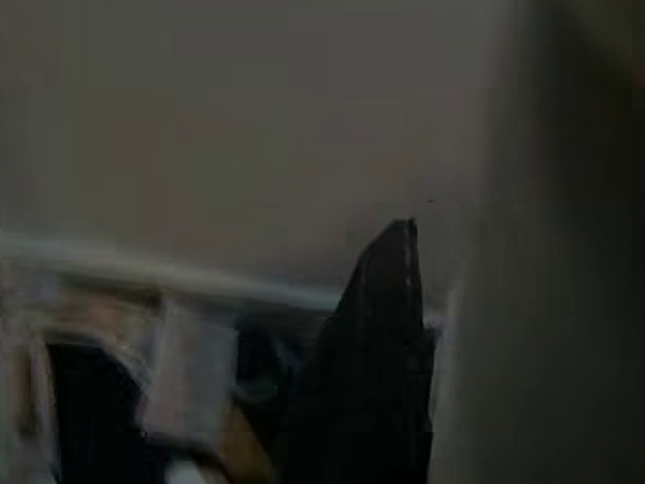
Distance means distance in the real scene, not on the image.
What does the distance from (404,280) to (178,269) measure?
24.96 inches

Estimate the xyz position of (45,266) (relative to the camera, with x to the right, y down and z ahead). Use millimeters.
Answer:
(-248, 20, 697)

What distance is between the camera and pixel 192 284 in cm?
71.9

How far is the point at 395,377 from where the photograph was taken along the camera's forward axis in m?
0.076

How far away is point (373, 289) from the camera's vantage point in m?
0.087

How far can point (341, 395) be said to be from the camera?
7.6 cm

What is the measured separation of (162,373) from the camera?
0.718m

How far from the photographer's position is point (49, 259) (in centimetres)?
69.1

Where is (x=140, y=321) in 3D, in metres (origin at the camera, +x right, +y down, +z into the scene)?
(-0.169, 0.074, 0.725)

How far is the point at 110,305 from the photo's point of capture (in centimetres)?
72.7

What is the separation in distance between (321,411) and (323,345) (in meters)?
0.010

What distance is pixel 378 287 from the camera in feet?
0.285

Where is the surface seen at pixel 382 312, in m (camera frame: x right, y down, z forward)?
(0.007, 0.008, 0.084)

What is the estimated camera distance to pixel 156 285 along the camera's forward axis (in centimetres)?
71.8
